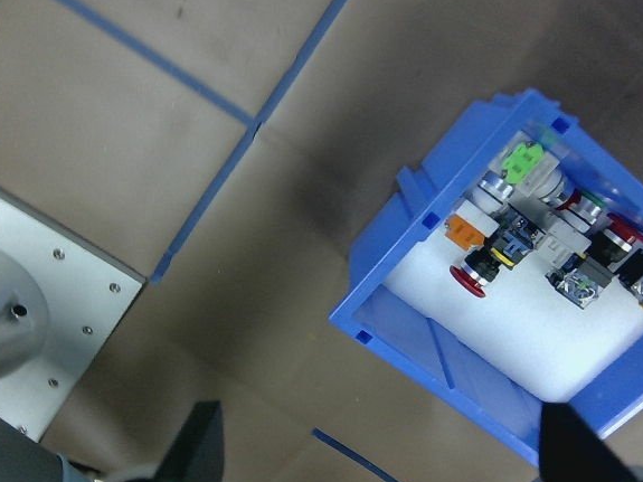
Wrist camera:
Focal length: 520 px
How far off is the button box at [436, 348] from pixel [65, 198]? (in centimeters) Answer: About 36.1 cm
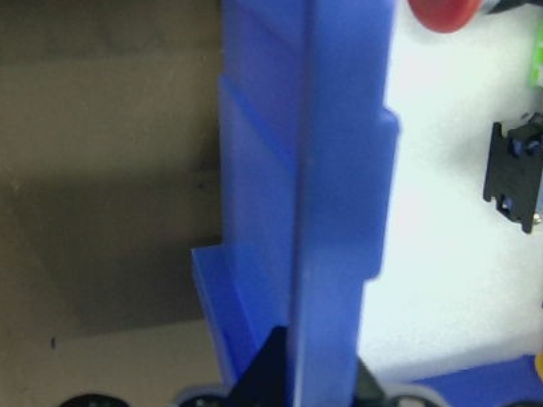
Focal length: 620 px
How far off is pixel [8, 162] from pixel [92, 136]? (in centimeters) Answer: About 3.3 cm
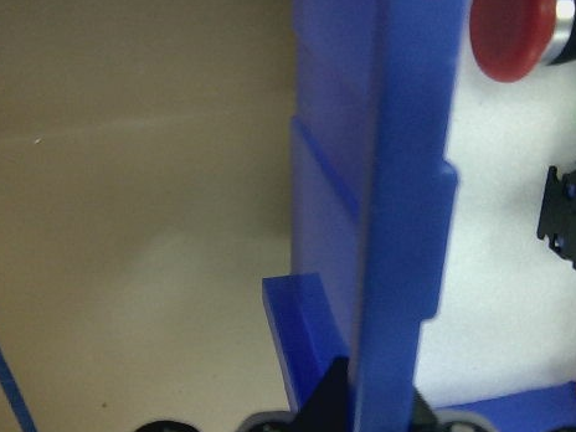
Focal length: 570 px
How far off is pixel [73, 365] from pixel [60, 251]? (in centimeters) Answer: About 7.7 cm
